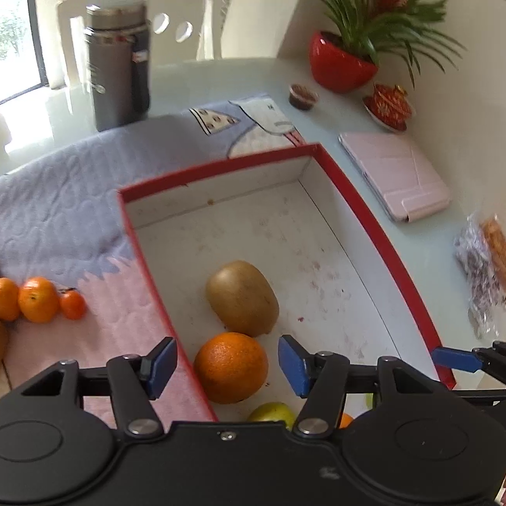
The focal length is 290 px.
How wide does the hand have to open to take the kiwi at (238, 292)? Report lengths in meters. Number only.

0.049

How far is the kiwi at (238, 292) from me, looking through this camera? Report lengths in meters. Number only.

0.226

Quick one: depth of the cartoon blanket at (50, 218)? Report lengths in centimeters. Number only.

26.2

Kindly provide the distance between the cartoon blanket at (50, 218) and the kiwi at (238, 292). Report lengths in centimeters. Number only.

21.2

